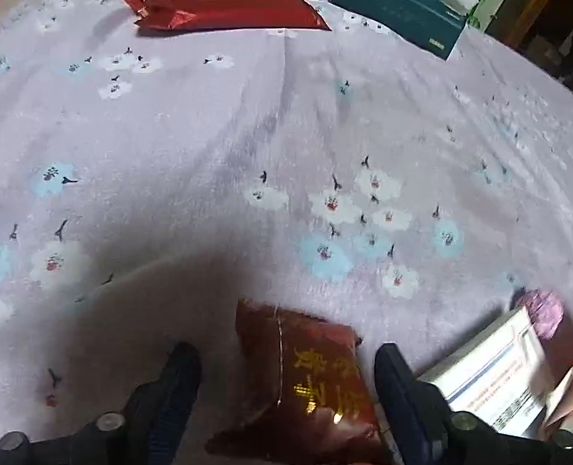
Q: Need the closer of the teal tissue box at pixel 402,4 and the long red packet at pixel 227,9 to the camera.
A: The long red packet
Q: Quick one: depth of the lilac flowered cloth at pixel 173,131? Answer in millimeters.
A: 180 millimeters
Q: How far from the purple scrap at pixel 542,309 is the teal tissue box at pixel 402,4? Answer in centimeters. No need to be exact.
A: 33 centimeters
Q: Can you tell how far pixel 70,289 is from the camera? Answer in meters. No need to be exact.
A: 0.12 meters
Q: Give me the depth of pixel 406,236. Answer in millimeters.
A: 178 millimeters
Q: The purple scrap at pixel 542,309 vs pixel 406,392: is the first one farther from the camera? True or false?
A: True
